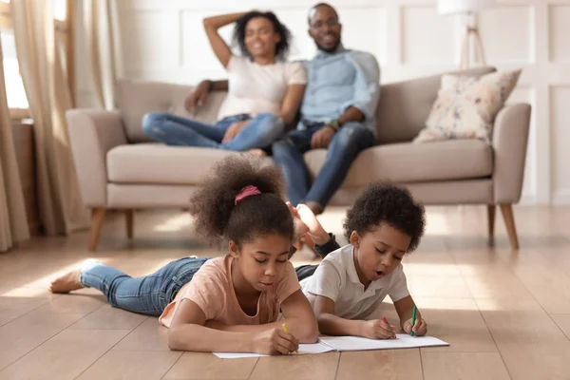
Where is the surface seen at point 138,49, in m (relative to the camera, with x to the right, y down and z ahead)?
(-1.02, -0.97, 5.81)

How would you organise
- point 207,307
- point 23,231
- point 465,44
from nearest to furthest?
point 207,307 → point 23,231 → point 465,44

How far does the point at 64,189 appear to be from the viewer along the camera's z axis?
14.3ft

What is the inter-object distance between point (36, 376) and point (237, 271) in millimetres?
499

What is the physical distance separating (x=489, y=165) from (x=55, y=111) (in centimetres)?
221

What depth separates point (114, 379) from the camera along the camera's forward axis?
1.67 metres

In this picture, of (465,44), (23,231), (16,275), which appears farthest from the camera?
(465,44)

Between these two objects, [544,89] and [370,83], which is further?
[544,89]

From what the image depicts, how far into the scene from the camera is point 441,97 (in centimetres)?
403

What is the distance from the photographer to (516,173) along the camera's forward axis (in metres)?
3.63

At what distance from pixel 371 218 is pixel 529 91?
156 inches

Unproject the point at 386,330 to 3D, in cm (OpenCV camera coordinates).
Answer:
(24, 33, 196)

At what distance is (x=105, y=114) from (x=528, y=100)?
301 centimetres

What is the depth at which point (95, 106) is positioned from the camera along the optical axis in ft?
16.5

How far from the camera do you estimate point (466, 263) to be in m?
3.30

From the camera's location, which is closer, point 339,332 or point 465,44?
point 339,332

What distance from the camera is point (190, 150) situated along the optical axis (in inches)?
148

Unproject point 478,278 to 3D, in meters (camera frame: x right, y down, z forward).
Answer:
(0.68, 0.31, 2.94)

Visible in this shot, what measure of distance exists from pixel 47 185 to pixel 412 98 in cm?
191

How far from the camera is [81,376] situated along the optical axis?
1.70 metres

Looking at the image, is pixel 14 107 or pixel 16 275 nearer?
pixel 16 275

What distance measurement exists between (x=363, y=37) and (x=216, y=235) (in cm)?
393

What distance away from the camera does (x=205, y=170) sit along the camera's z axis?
371 cm
